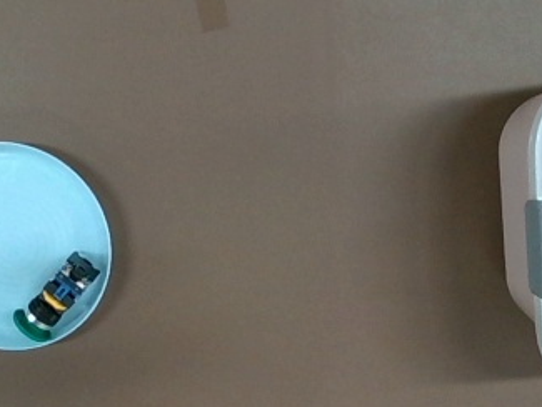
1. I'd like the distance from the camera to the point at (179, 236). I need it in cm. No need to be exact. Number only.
57
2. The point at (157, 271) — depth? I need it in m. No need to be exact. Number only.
0.57
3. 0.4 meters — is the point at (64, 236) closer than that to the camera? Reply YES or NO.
NO
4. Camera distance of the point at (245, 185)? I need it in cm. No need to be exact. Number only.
56
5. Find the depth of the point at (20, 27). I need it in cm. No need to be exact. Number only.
54
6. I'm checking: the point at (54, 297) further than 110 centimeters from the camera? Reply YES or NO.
NO
